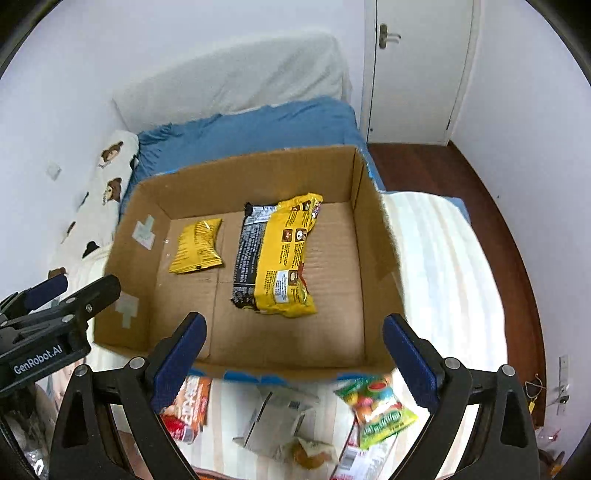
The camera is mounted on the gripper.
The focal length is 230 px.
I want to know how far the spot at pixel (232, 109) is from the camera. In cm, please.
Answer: Around 125.3 cm
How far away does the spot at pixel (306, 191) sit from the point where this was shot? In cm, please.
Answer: Around 32.0 cm
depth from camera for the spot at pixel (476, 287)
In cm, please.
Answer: Around 24.3 cm
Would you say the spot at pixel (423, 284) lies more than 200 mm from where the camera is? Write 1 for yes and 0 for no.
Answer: 1
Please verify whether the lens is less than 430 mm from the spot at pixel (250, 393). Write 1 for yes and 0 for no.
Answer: 1
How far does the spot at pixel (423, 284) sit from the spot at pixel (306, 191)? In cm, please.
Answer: Around 21.0 cm
